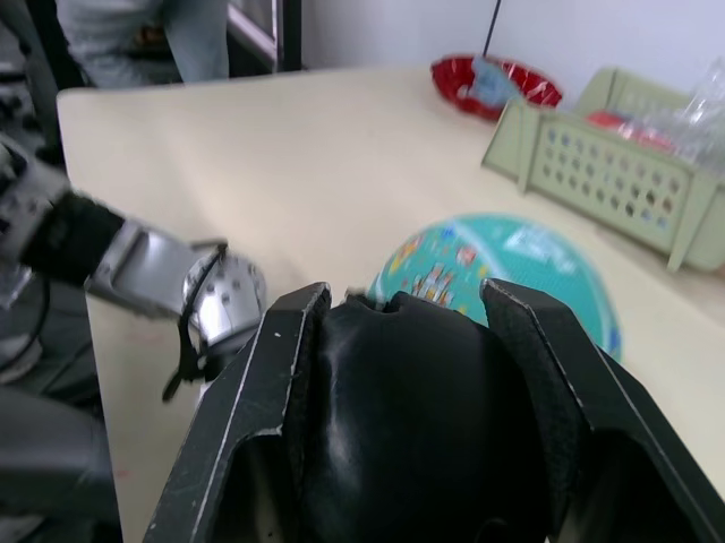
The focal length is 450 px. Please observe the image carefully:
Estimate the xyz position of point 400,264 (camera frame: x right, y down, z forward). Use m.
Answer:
(0.025, -0.001, 0.292)

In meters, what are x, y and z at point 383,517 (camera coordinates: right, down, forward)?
(0.003, 0.036, 0.061)

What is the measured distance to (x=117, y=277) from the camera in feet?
0.971

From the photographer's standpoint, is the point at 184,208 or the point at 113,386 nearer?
the point at 113,386

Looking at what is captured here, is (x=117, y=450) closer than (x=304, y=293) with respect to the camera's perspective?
No

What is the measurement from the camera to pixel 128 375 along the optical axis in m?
0.355

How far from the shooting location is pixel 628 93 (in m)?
0.665

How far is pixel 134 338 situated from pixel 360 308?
361 millimetres

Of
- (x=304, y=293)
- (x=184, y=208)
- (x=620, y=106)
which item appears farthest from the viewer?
(x=620, y=106)

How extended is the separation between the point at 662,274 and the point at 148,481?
0.544 meters

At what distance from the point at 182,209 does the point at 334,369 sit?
49.0cm

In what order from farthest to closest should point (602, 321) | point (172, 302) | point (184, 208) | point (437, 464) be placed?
point (184, 208) > point (172, 302) > point (602, 321) > point (437, 464)

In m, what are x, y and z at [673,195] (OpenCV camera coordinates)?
(0.340, -0.076, 0.473)

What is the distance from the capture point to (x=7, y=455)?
1.352 feet

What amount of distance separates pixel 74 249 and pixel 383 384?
0.942 ft

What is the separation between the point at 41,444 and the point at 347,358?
512 mm

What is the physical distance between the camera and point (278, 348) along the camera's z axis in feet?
0.236

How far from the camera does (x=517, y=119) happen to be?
0.568 m

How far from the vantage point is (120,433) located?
320 millimetres

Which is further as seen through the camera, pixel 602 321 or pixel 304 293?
pixel 602 321

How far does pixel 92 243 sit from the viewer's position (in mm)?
288

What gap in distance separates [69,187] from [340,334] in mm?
293

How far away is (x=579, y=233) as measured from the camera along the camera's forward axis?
0.538 metres
